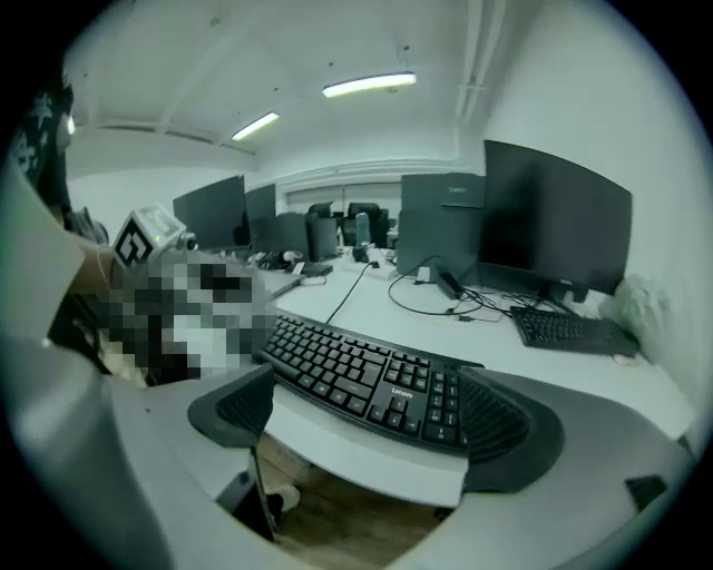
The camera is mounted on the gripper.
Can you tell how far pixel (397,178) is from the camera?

280.8 centimetres or so.

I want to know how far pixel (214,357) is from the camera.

Around 23.2 centimetres.

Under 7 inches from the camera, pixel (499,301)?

no

